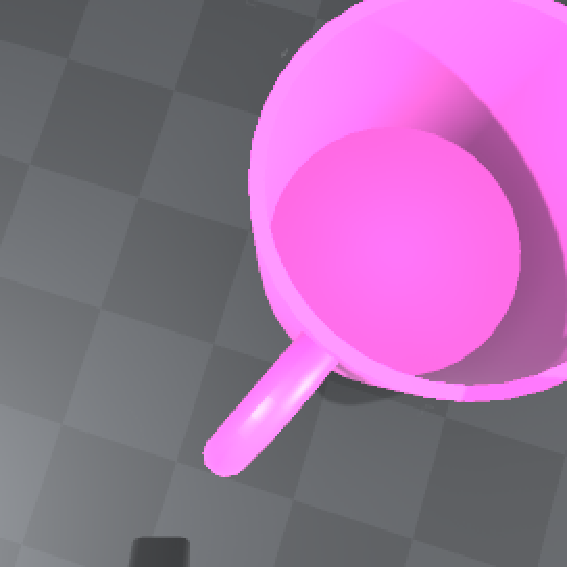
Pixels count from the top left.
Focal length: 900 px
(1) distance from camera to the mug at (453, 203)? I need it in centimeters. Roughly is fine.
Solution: 28cm
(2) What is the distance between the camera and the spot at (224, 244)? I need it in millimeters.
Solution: 278mm
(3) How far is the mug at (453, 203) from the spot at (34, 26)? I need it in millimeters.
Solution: 145mm
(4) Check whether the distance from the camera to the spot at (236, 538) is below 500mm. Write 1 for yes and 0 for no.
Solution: 1
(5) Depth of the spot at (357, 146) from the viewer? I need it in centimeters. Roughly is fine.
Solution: 28cm
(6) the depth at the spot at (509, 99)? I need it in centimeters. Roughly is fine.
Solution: 22cm
